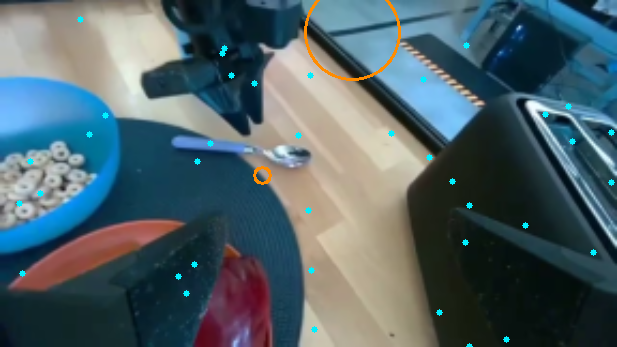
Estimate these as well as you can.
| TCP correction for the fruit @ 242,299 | 5.5 centimetres left / 10.1 centimetres down |
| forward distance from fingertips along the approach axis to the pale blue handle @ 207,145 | 26.0 centimetres |
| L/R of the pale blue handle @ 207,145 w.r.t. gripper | left |
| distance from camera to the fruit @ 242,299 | 21.6 centimetres |
